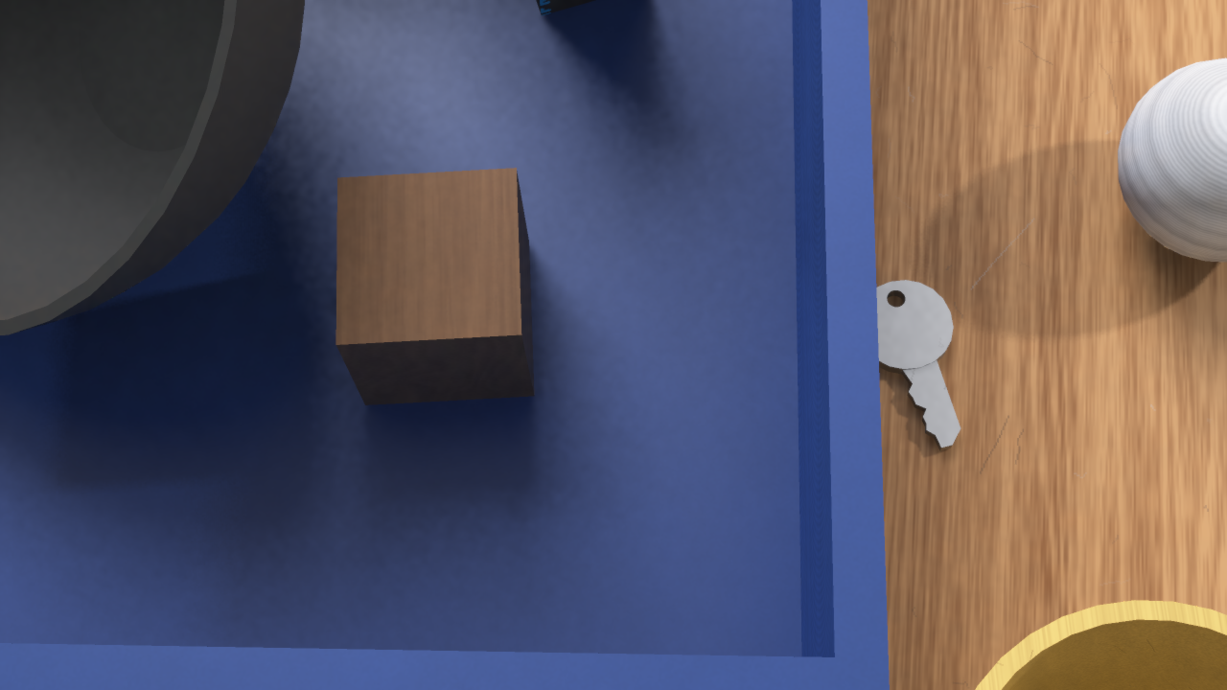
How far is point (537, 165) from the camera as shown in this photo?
1.322 feet

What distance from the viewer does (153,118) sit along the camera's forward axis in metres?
0.394

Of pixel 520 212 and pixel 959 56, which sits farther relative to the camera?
pixel 959 56

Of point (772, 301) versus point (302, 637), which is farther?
point (772, 301)

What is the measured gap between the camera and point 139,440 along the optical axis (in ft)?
1.254

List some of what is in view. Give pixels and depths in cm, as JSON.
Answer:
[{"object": "block", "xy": [434, 287], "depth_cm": 35.3}]

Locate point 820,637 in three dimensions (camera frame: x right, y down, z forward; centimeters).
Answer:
(3.7, 5.2, 31.8)

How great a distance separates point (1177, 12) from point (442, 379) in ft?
0.630

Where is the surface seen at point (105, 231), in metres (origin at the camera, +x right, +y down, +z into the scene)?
(-0.110, -0.025, 0.388)

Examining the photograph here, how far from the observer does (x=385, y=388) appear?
1.228 feet

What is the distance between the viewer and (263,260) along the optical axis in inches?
15.61

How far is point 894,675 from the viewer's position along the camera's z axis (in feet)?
1.191

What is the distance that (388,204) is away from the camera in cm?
36.0

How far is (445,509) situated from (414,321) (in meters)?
0.046

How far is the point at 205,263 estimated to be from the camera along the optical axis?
0.397 metres

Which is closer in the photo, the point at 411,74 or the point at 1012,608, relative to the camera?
the point at 1012,608

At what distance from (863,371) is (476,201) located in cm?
9.4

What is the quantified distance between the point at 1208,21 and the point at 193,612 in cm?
26.4
